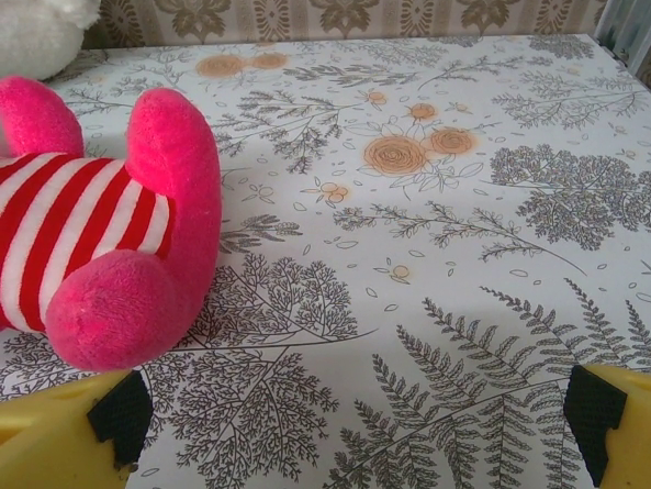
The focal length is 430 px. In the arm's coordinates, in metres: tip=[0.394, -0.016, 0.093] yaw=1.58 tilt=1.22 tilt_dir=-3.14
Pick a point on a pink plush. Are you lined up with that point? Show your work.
Pink plush: at (108, 241)
Spot straight below the gripper: (358, 485)
Error right in the image ≈ -0.088 m
Error up in the image ≈ 0.066 m
Image right, in the arm's axes = (cos(yaw), sin(yaw)) = (cos(1.58), sin(1.58)) = (-0.009, 1.000)
Image up, in the arm's axes = (-sin(yaw), cos(yaw)) = (-1.000, -0.009)
Move = error right * image right + error up * image up = -0.088 * (-0.009, 1.000) + 0.066 * (-1.000, -0.009) = (-0.065, -0.089) m
New position = tip + move = (0.394, -0.016) + (-0.065, -0.089) = (0.329, -0.105) m
Distance to move = sqrt((-0.065)^2 + (-0.089)^2) = 0.110 m
Lined up (within 0.02 m)? 0.110 >= 0.02, so no
